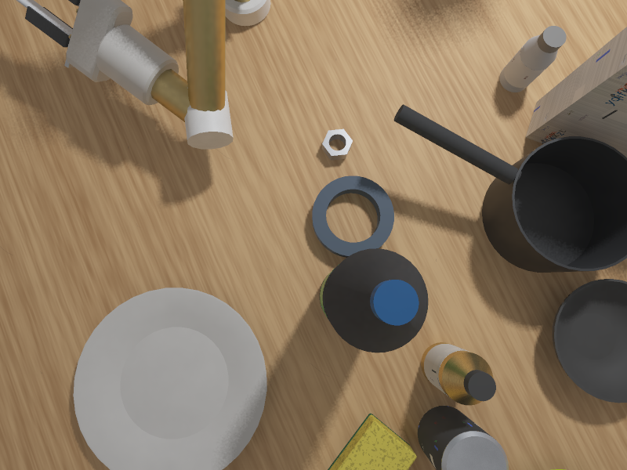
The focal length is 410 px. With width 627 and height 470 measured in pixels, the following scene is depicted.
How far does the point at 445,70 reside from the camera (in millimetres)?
624

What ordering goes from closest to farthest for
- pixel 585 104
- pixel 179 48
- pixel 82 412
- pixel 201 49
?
1. pixel 201 49
2. pixel 585 104
3. pixel 82 412
4. pixel 179 48

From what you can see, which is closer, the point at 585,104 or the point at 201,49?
the point at 201,49

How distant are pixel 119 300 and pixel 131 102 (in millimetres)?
296

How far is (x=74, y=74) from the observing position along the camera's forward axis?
618 mm

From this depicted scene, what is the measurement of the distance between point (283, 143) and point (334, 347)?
1.001ft

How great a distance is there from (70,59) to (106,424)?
47.7cm

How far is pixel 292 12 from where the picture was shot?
63.5cm

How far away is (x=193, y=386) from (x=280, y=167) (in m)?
0.332

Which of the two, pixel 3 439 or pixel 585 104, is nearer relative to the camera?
pixel 585 104

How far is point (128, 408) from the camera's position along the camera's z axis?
549mm

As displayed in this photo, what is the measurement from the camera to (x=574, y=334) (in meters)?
0.567

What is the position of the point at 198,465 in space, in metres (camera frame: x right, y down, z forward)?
(-0.150, 0.301, 0.529)

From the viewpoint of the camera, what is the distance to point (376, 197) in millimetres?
571

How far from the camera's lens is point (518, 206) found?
0.591 metres

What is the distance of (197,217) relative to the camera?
0.590 metres

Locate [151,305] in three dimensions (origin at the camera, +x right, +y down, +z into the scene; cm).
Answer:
(-22.2, 9.7, 55.8)

